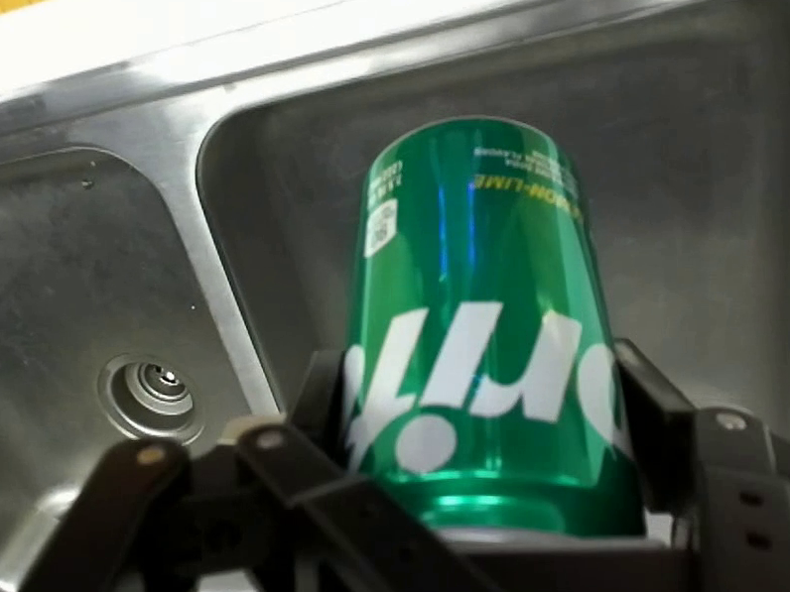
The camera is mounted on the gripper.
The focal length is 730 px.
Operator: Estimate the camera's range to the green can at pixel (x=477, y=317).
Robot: approximately 12.1 centimetres
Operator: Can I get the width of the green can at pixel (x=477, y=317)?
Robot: approximately 4.9 centimetres
